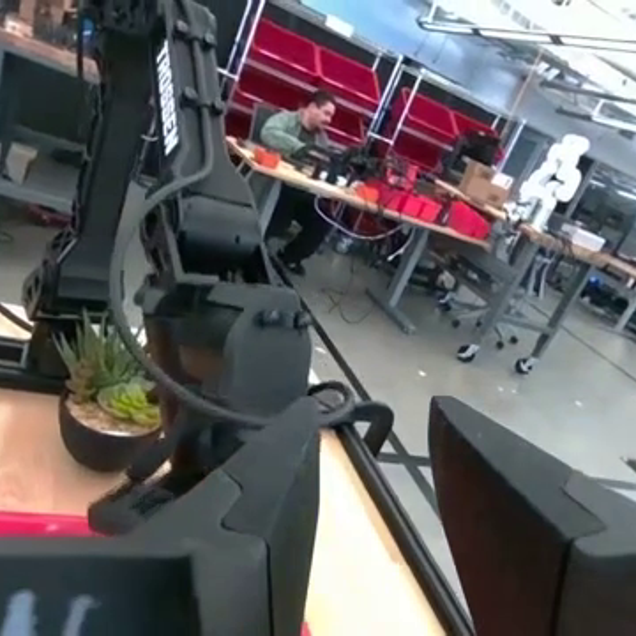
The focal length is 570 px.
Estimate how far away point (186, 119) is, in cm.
39.0
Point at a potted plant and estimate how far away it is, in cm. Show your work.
Position in the image: (108, 407)
Opposite edges: (107, 321), (110, 470)
Apparent size = sqrt((110 - 107)^2 + (470 - 321)^2) = 149 px
Real size: about 14.1 cm
Distance from the camera = focal length * real size / apparent size = 570 * 14.1 / 149 = 53.9 cm
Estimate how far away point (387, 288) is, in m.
4.746
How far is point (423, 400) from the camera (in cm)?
310.9
